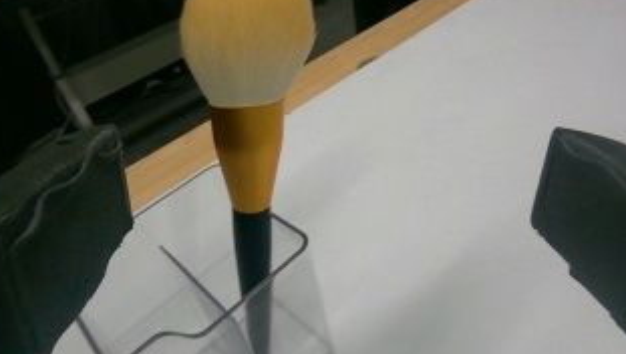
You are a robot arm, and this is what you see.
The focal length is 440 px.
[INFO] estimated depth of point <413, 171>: 33.1 centimetres
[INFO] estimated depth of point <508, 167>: 31.7 centimetres
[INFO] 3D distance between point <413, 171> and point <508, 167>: 6.6 centimetres
